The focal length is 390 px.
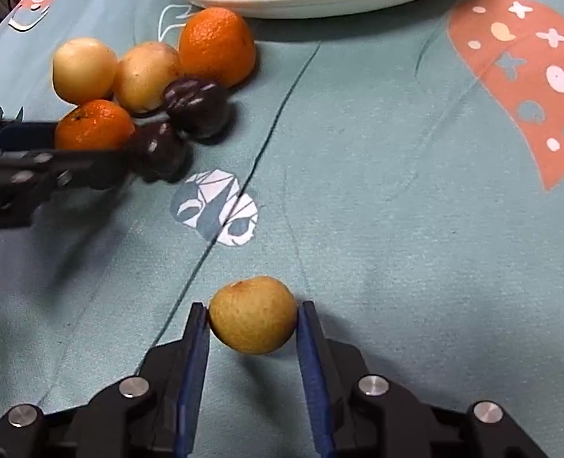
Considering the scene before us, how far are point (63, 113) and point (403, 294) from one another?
0.244 m

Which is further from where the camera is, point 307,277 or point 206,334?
point 307,277

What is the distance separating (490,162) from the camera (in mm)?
146

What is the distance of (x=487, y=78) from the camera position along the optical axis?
160mm

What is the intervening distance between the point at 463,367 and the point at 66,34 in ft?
1.306

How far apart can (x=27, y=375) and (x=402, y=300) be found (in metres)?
0.178

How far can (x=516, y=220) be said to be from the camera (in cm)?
13.3

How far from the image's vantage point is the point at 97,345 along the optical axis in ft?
0.496

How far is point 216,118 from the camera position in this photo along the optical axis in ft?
0.565

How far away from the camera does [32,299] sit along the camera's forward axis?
17.1 cm

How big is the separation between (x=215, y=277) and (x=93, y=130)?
0.093 metres

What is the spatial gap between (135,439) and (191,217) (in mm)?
116

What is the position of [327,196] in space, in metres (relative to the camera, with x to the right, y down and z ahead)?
(0.019, -0.014, 0.158)

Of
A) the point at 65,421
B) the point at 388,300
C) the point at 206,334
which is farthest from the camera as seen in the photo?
the point at 388,300

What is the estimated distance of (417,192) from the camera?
14.9 cm

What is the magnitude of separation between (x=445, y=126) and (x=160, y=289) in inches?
5.70

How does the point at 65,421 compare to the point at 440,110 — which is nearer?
the point at 65,421

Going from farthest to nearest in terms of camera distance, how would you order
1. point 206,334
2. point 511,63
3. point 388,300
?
point 511,63 > point 388,300 > point 206,334

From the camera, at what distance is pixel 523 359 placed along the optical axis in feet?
0.366

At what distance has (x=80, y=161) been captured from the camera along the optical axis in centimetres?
15.3

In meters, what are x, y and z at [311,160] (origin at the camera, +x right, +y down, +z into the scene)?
(0.013, -0.030, 0.167)

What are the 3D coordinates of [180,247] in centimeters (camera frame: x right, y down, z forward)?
(-4.4, 0.8, 16.4)
